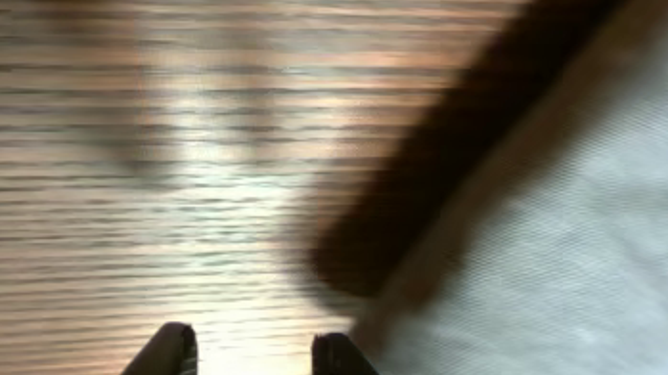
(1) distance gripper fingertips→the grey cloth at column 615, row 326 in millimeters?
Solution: 91 mm
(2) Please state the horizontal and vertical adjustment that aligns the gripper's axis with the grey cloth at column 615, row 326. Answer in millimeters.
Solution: right 80 mm; down 26 mm
